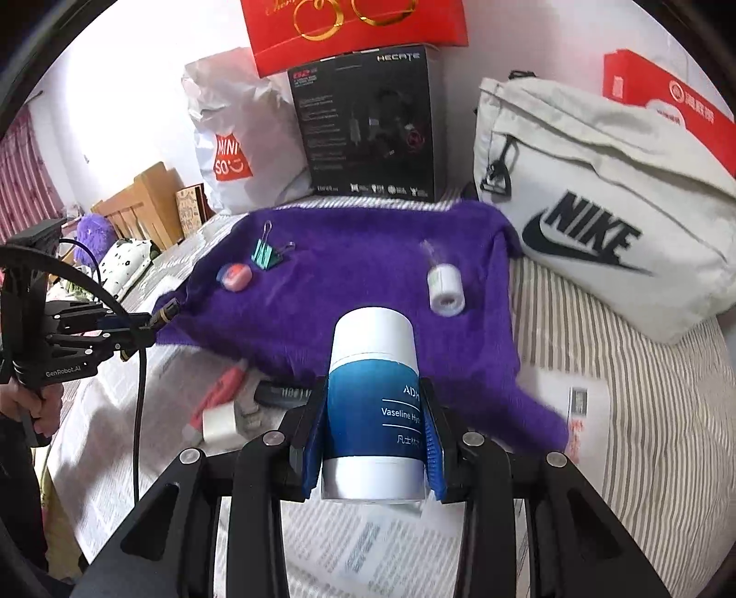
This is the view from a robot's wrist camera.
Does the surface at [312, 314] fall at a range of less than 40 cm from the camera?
Yes.

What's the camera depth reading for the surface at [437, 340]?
21.4 cm.

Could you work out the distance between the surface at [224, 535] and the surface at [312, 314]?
19.7 cm.

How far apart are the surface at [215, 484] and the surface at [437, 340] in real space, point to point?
18.2 cm.

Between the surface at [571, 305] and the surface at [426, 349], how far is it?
15.5 cm.

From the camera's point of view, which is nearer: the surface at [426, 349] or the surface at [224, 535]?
The surface at [224, 535].

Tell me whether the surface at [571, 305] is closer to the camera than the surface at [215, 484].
No.

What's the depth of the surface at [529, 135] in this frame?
20.6 cm.

